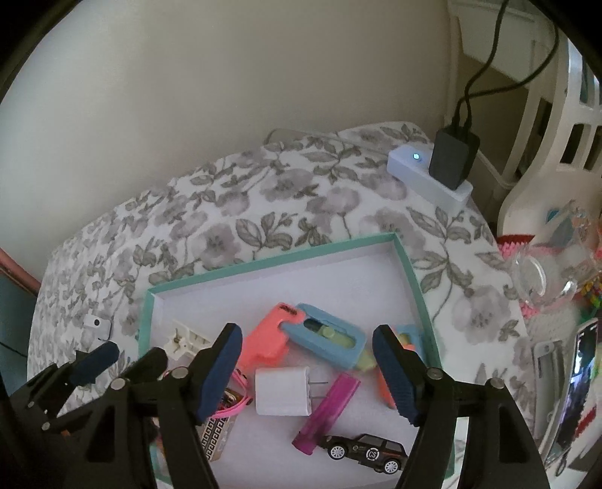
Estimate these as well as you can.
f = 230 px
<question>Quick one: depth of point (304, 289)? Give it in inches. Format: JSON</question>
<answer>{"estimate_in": 9.0}</answer>
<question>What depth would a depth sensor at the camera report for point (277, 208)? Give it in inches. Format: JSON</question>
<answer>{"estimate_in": 11.5}</answer>
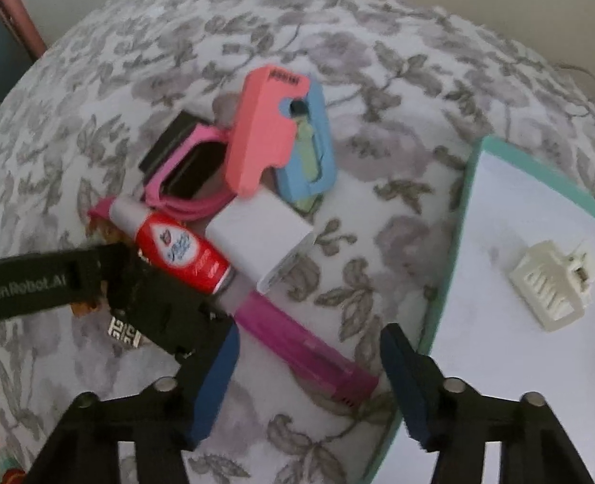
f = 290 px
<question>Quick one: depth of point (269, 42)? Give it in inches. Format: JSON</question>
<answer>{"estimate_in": 9.5}</answer>
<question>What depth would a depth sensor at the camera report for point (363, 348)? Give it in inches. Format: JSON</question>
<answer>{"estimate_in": 5.7}</answer>
